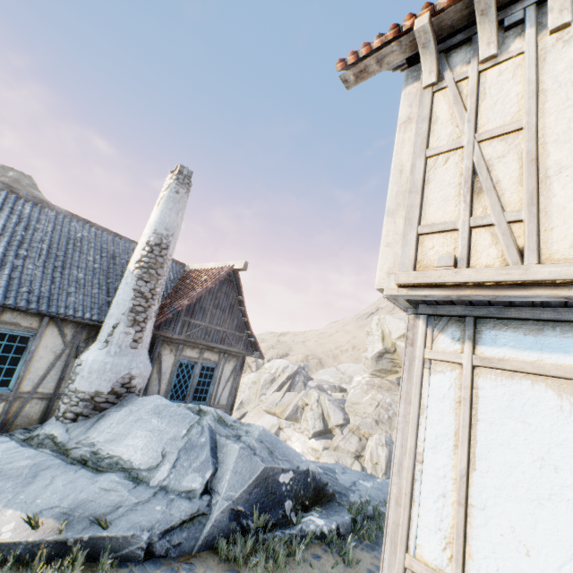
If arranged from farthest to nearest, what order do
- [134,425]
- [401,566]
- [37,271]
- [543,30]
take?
[37,271], [134,425], [543,30], [401,566]

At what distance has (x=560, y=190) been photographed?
219 centimetres

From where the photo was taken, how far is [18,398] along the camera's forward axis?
6.60 metres

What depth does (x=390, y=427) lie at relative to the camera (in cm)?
2944

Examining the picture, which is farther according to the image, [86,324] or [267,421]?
[267,421]

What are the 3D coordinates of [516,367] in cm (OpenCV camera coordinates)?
(196, 69, 245)

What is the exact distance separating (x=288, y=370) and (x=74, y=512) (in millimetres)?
35938

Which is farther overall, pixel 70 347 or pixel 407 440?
pixel 70 347

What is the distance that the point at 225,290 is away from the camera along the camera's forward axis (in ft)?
33.7

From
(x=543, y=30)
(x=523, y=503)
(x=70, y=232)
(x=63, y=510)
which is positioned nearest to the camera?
(x=523, y=503)

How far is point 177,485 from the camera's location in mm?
5074

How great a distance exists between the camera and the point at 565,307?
234cm

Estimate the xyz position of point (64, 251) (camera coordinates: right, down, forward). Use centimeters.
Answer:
(-621, -99, 803)

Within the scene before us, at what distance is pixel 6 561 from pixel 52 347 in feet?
15.5

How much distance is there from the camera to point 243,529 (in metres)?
5.00

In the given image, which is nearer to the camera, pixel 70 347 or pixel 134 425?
pixel 134 425

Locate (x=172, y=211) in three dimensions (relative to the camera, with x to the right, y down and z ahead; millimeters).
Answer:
(-3309, -2167, 8305)

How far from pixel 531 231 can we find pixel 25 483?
24.4 ft

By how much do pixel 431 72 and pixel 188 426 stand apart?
716cm

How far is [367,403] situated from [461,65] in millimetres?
33991

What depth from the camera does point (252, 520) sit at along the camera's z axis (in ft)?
16.9

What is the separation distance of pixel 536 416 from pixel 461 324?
906mm

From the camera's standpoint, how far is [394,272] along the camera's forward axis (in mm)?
2908
